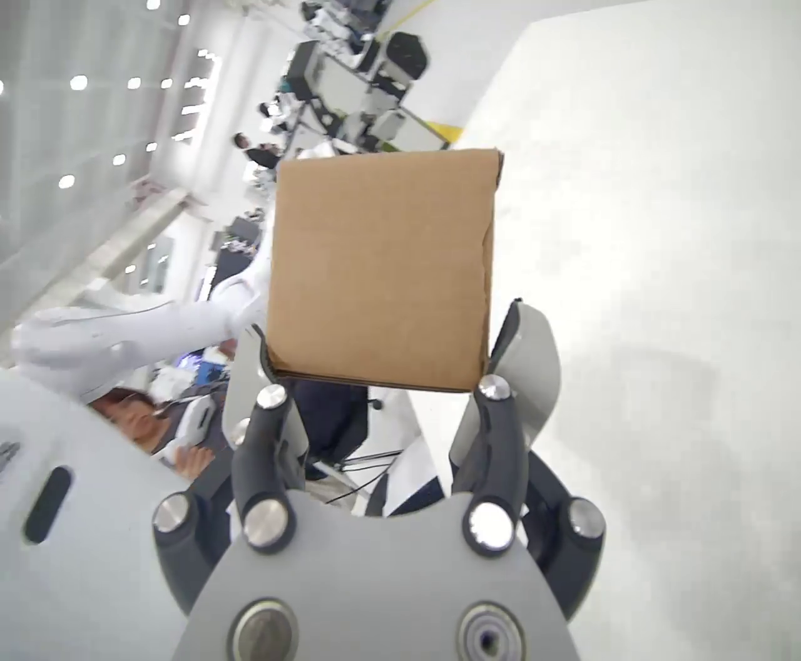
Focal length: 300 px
| width of the carton at <380, 262> (cm) | 8 |
| camera depth of the carton at <380, 262> (cm) | 10 |
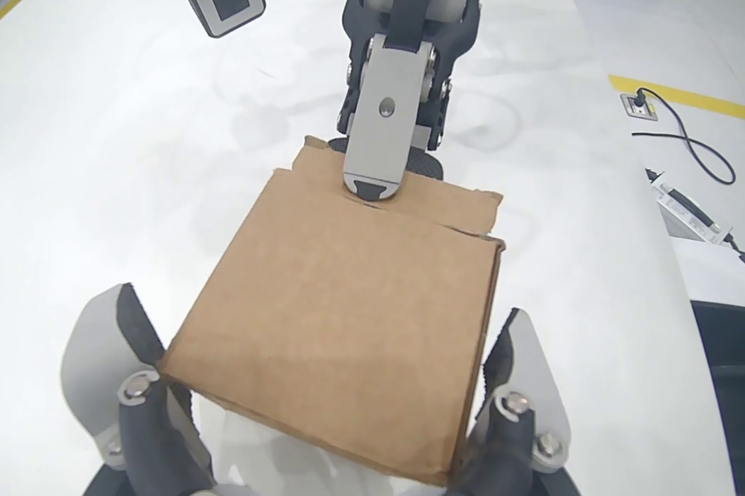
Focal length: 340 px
| camera depth of the carton at <338, 318> (cm) | 10 |
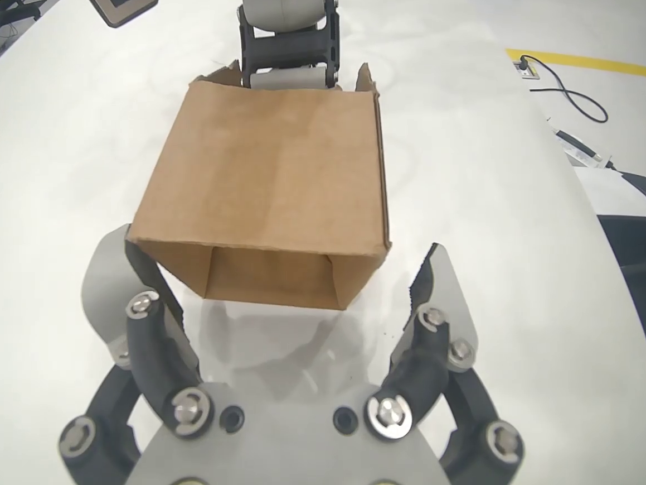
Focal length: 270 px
| camera depth of the table at <34, 167> (cm) | 21 |
